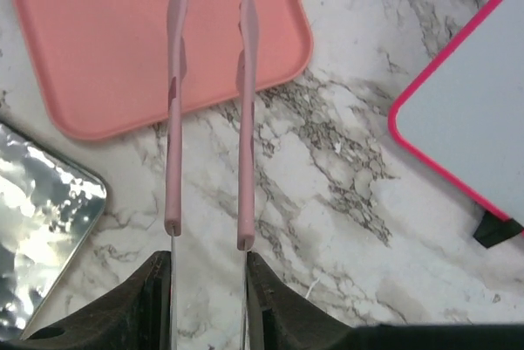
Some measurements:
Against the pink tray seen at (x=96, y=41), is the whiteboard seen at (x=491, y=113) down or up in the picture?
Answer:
down
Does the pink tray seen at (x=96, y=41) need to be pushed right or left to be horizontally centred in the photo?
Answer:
right
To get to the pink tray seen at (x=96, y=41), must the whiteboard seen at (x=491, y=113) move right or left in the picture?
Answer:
left
